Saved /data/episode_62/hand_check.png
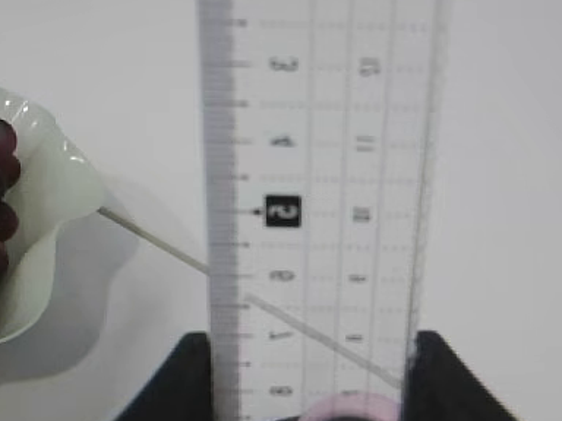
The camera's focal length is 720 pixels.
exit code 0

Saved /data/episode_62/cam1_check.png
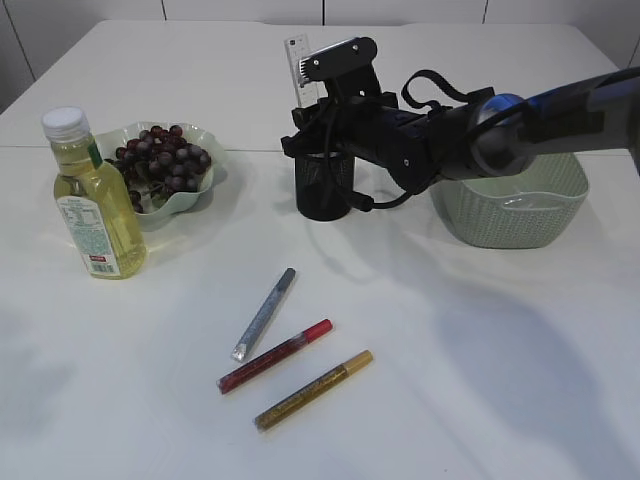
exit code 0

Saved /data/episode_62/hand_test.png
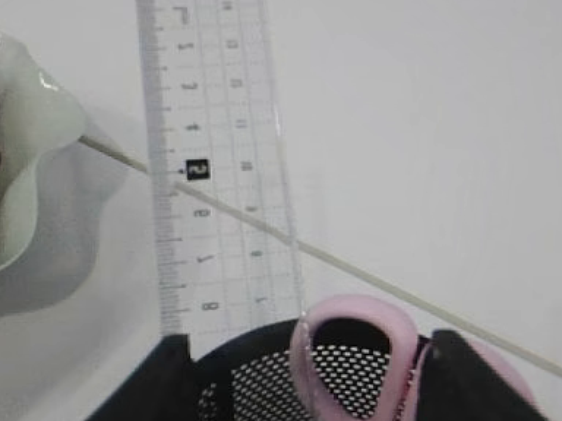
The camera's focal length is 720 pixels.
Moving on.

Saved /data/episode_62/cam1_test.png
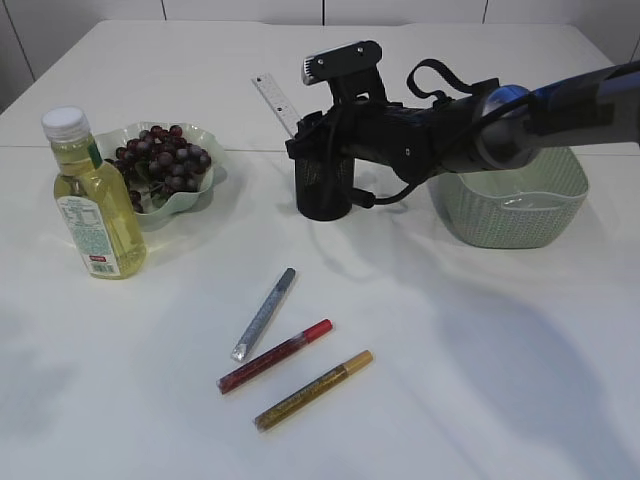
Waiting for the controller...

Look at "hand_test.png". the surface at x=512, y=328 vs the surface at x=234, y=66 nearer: The surface at x=234, y=66
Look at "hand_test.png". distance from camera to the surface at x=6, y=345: 0.280 meters
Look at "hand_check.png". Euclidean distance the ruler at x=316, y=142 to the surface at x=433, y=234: 0.296 meters
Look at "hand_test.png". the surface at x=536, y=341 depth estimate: 0.283 meters
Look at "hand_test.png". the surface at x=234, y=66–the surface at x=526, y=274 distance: 0.198 meters
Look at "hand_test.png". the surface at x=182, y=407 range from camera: 0.104 meters
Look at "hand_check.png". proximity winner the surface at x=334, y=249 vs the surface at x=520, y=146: The surface at x=334, y=249
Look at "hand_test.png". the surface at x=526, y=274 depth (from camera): 0.310 meters
